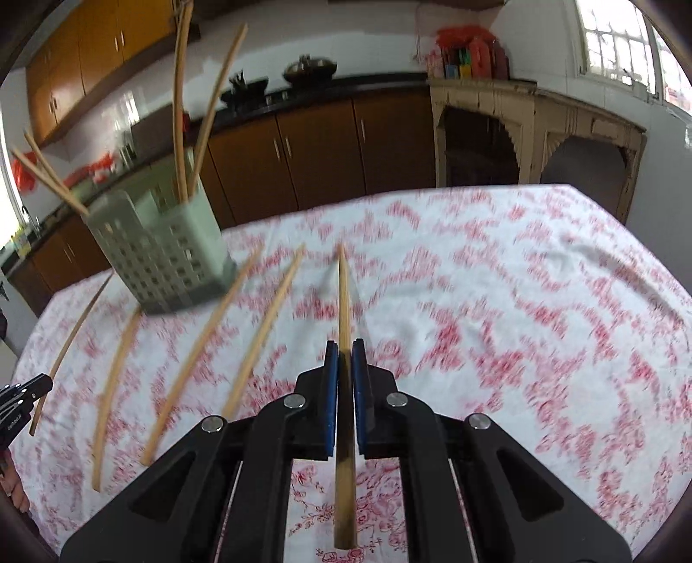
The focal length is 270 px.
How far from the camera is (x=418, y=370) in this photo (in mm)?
168

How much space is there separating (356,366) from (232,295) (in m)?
0.195

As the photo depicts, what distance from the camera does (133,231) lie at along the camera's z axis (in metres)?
0.182

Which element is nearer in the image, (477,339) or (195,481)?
(195,481)

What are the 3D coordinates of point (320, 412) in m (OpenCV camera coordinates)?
(-0.008, 0.041, 0.076)

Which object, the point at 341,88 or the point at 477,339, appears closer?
the point at 477,339

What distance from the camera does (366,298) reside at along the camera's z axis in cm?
22.7

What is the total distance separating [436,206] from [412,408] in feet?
1.020

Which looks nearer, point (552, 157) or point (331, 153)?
point (552, 157)

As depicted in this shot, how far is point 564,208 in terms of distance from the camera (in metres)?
0.305

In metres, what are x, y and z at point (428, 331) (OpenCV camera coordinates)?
(0.062, 0.038, 0.191)

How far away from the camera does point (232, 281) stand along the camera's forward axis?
10.62 inches

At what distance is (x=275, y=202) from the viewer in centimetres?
138.8

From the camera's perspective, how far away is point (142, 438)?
0.140m

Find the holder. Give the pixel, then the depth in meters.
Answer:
(164, 251), 0.206 meters

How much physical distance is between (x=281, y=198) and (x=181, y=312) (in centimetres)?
123.9

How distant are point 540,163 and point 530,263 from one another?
581 millimetres

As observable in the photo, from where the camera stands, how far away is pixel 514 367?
153 millimetres
